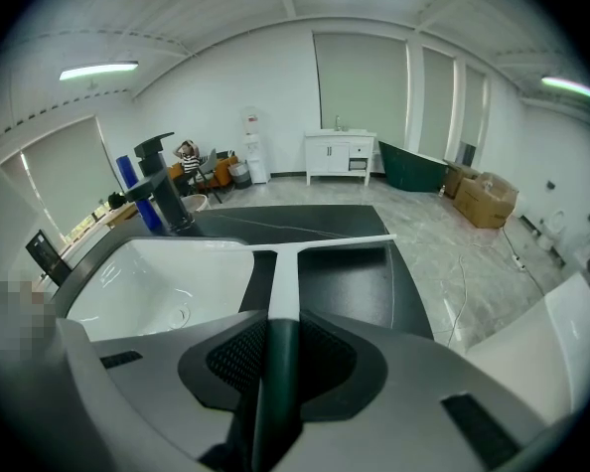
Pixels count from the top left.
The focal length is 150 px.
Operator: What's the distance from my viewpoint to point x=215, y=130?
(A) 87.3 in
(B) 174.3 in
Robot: (A) 87.3 in
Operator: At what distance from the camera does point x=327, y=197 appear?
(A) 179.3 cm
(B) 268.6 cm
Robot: (A) 179.3 cm
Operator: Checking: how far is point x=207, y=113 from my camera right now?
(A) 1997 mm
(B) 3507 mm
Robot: (A) 1997 mm
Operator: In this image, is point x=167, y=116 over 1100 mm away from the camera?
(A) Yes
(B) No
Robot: (A) Yes
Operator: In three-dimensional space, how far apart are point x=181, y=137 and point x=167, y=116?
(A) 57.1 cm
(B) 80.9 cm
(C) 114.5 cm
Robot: (A) 57.1 cm
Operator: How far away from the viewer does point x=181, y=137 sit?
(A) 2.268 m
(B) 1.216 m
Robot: (A) 2.268 m
